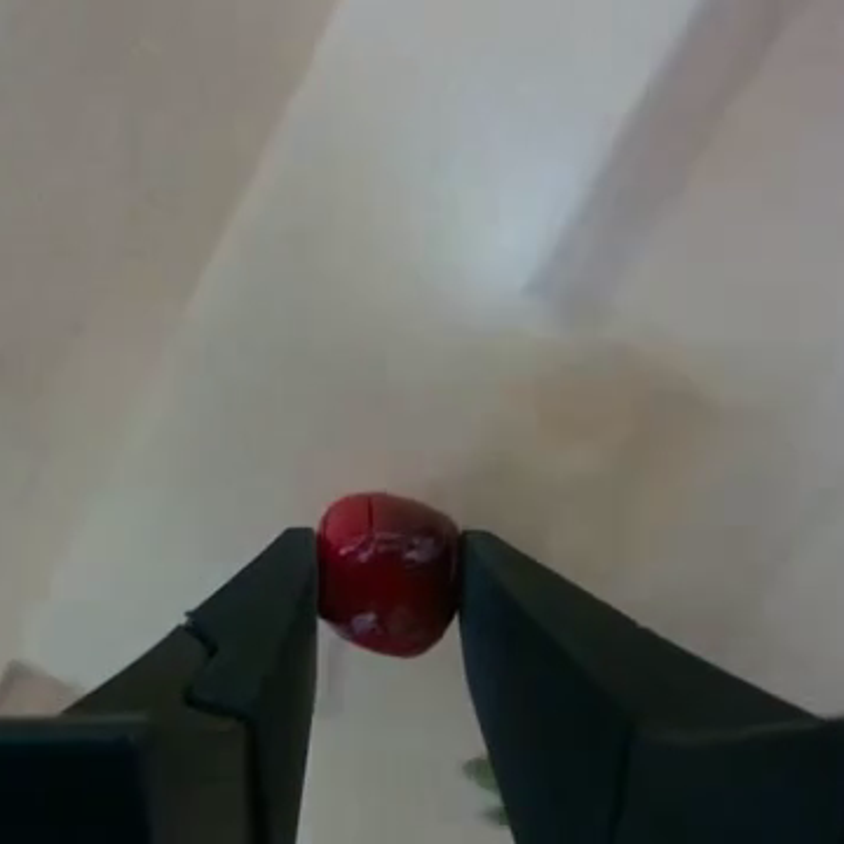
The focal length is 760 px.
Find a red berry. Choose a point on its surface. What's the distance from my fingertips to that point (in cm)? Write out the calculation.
Where the fingertips would meet: pixel (388, 561), depth ≈ 11.0 cm
Red berry: pixel (388, 570), depth ≈ 10.1 cm
Ahead = object depth - fingertip depth = 10.1 - 11.0 = -0.9 cm
Right of the fingertips ≈ -0.1 cm
Down from the fingertips ≈ 0.0 cm
Straight-line distance = √(ahead² + right² + down²) = √((-0.9)² + (-0.1)² + 0.0²) = 0.9 cm
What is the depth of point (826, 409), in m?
0.120
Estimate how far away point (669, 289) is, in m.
0.115
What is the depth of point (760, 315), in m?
0.116
